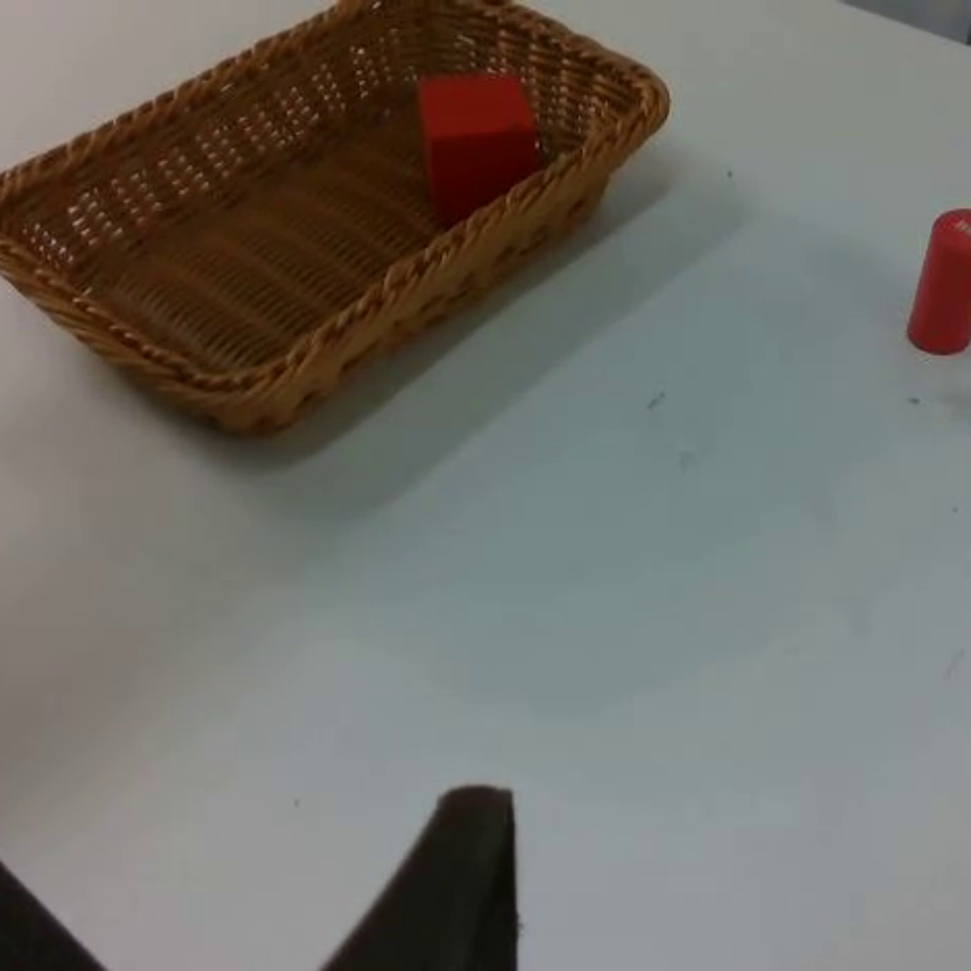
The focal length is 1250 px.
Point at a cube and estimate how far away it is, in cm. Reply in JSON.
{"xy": [478, 124], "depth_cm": 57.8}
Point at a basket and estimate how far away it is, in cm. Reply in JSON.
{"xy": [240, 238], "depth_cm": 61.4}
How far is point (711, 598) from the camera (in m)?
0.483
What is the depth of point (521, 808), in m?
0.426
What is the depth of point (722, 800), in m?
0.427
